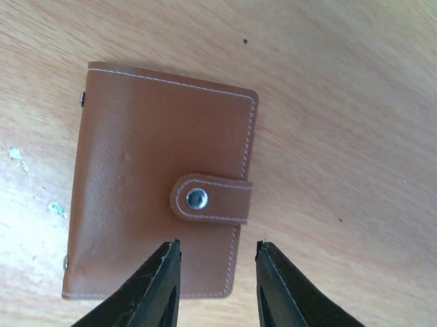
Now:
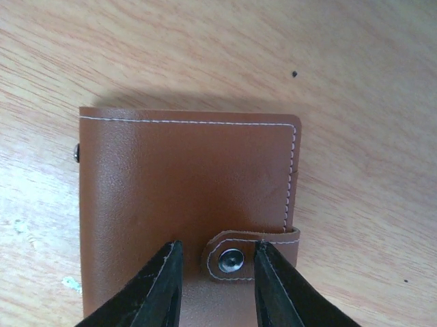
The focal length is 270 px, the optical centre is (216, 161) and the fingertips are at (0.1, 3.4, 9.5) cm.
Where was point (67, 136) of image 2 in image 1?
[60, 77]
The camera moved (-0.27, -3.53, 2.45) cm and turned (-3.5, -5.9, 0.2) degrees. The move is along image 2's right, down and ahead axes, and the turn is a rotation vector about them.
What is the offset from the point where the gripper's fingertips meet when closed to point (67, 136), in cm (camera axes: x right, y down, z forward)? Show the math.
In image 1: (60, 77)
Lens distortion: small
With the camera's turn undone = (60, 77) rotated by (3.5, 5.9, -0.2) degrees = (92, 64)
Shift in y = 64 - 136 = -72 px
Pixels from centre = 64 - 161 = -97 px
Depth = (focal length * move down - pixels from centre * move ahead) / shift = (270 * (-3.53) - (-97) * 2.45) / (-72) = (-953.1 - (-237.65)) / (-72) = -715.45 / (-72) = 9.9 cm
Right of the camera = (x - centre x) * depth / focal length = (67 - 216) * 9.9 / 270 = -5.5 cm
Down from the camera = (y - centre y) * depth / focal length = (136 - 161) * 9.9 / 270 = -0.9 cm
From the fingertips = (right, down, depth) - fingertips = (-5.5, -0.9, 9.9) - (0.1, 3.4, 9.5) = (-5.6, -4.3, 0.4) cm
Between the fingers? no
